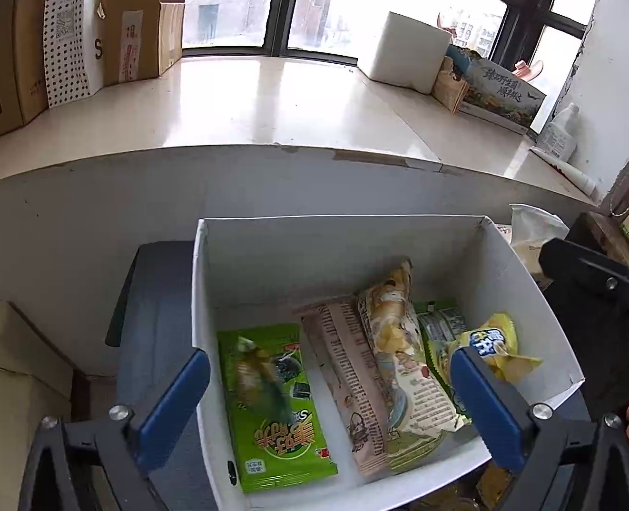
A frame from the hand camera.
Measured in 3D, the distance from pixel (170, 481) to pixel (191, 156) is 30.2 centimeters.
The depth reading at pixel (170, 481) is 16.6 centimeters.
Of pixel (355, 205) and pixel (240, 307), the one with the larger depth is pixel (355, 205).
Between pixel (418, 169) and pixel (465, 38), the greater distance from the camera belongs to pixel (465, 38).
